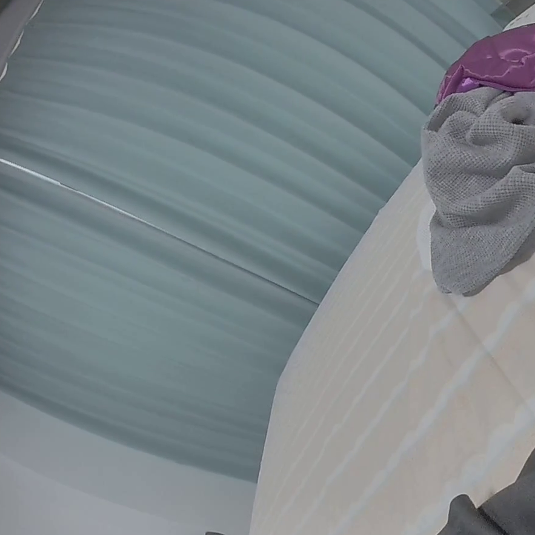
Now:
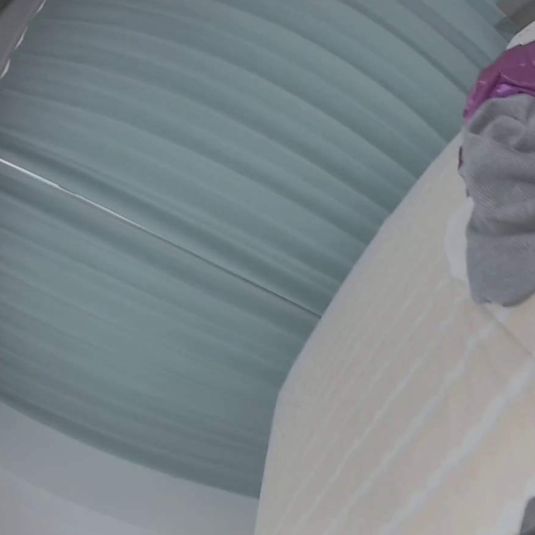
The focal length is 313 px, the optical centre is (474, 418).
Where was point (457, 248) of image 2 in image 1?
[426, 240]
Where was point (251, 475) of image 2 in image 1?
[252, 460]
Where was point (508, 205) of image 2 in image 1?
[462, 198]
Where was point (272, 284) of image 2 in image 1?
[271, 274]
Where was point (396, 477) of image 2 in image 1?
[365, 459]
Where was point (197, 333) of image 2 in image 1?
[199, 322]
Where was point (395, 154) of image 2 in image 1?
[392, 144]
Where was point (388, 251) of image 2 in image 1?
[379, 241]
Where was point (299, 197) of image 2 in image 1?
[297, 188]
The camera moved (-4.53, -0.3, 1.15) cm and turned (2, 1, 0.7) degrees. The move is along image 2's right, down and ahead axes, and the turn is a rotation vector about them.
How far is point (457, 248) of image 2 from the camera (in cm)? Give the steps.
In image 1: (426, 240)
Lens distortion: too large to triangulate
Estimated depth ≈ 33.0 cm
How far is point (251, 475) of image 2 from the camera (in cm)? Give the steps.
In image 1: (252, 460)
Lens distortion: too large to triangulate
Estimated depth ≈ 192.4 cm
